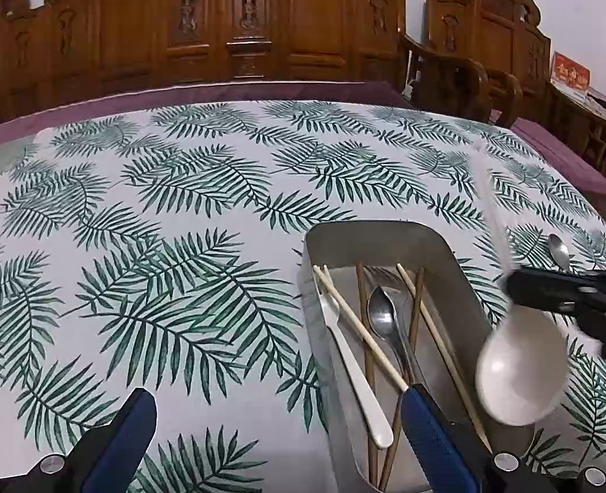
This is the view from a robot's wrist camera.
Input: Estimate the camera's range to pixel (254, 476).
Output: 18.1 centimeters
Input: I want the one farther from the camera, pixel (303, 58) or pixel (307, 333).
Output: Pixel (303, 58)
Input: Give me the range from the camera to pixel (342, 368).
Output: 24.5 centimeters
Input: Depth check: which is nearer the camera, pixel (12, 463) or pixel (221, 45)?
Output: Pixel (12, 463)
